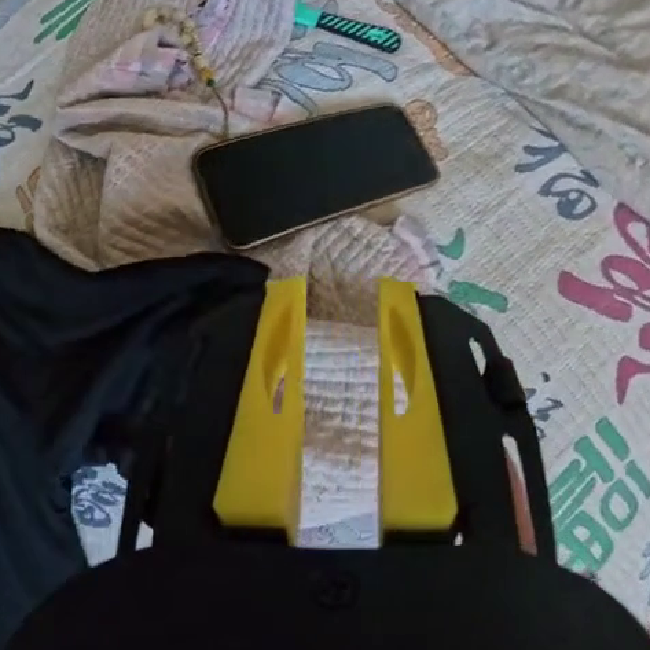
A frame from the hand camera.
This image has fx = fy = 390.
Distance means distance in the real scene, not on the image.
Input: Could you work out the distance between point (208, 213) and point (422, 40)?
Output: about 24.3 cm
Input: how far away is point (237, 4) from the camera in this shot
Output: about 23.0 cm
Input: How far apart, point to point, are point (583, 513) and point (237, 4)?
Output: about 50.2 cm
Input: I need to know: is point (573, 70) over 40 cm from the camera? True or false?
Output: false
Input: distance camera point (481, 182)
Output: about 27.6 cm
